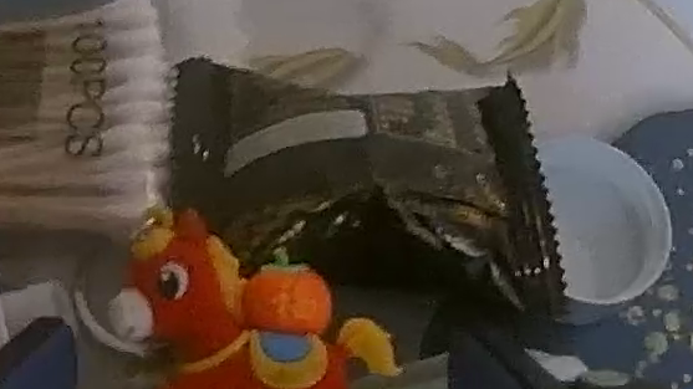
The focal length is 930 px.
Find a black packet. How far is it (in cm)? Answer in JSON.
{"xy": [413, 189], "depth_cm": 16.6}
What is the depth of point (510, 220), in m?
0.175
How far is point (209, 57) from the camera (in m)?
0.209
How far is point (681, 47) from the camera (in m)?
0.233
